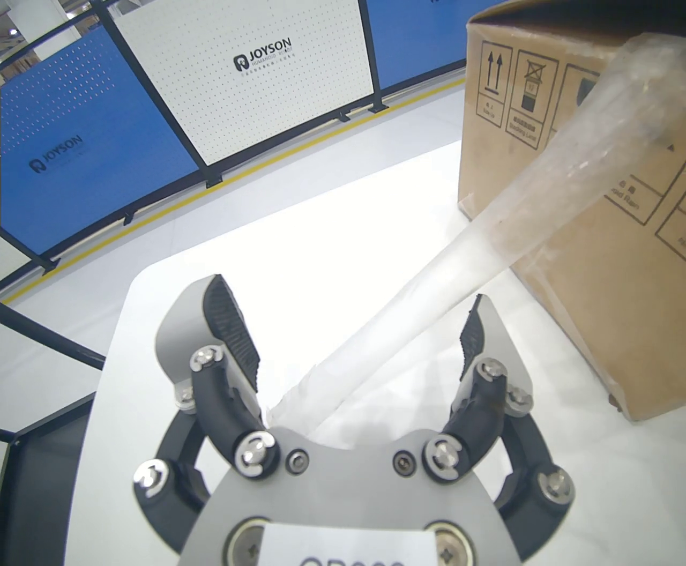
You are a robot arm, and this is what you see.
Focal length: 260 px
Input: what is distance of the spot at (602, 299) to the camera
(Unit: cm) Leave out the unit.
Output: 14.1
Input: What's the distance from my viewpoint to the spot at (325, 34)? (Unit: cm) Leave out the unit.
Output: 169.6
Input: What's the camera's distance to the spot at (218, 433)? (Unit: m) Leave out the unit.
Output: 0.063
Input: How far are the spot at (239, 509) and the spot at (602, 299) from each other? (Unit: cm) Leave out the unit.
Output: 19.8
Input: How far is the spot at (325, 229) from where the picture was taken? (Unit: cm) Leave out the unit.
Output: 32.5
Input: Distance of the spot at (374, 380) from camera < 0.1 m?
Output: no
